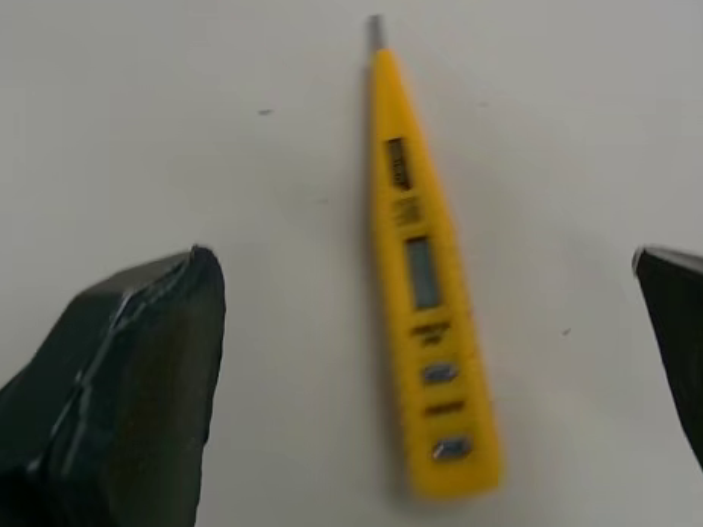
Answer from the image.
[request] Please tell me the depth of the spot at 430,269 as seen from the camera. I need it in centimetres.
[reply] Around 12.8 cm
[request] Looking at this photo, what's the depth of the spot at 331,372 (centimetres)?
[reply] Around 12.5 cm
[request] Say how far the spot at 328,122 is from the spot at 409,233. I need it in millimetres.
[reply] Around 38 mm
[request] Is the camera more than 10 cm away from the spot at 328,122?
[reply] Yes
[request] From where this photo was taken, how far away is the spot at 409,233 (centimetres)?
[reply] Around 13.1 cm
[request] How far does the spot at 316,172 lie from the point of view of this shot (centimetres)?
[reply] Around 14.3 cm
